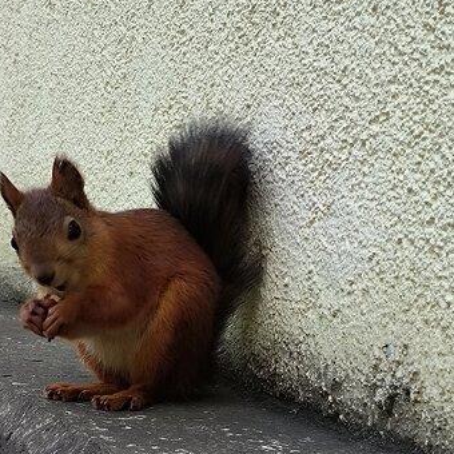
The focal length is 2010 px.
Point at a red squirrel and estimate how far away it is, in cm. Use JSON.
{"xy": [139, 270], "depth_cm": 134.8}
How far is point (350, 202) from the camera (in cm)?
127.8
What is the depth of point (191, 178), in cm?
138.9
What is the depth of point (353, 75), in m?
1.264
